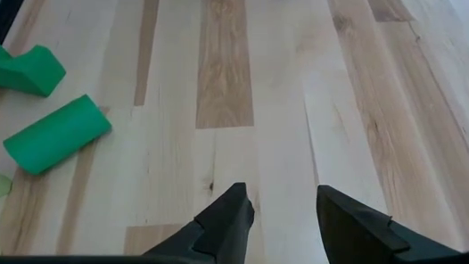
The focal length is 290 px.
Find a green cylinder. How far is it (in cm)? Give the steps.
Pixel: (56, 133)
Edge pixels: (46, 116), (69, 155)
Apparent size = sqrt((69 - 46)**2 + (155 - 116)**2) = 45 px
Real size ~ 3.0 cm
Depth = focal length * real size / apparent size = 290 * 3.0 / 45 = 19.3 cm
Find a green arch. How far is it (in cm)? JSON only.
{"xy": [16, 66], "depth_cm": 21.8}
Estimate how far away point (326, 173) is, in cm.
21.1
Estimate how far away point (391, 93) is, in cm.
24.7
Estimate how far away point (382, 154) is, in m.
0.219
